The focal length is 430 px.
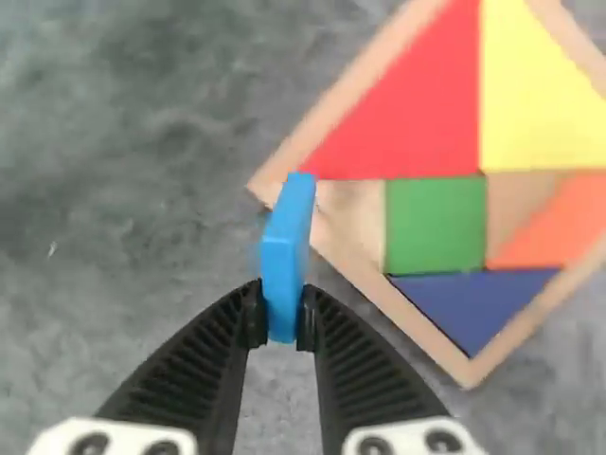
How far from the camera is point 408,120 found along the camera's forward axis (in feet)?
0.509

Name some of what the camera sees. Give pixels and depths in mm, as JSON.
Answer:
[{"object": "square wooden tray", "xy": [346, 113], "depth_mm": 156}]

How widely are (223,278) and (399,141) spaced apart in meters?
0.084

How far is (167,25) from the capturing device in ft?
0.490

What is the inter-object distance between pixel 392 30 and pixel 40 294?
0.534ft

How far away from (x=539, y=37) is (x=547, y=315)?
10.9 centimetres

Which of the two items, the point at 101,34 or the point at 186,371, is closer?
the point at 186,371

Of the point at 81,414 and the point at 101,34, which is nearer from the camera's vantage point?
the point at 101,34

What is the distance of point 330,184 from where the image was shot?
6.33 inches

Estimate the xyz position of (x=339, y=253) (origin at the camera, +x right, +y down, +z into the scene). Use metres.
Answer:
(0.010, 0.010, 0.163)

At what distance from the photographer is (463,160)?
6.22 inches

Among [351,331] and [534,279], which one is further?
[534,279]

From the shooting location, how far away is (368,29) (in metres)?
0.154

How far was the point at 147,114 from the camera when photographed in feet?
0.506

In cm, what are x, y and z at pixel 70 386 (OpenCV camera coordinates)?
(-9.6, 6.3, 17.0)

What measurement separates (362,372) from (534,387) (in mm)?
131

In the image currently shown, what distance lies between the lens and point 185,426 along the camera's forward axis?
7.8 cm

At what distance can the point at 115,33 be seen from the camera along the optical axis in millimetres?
149
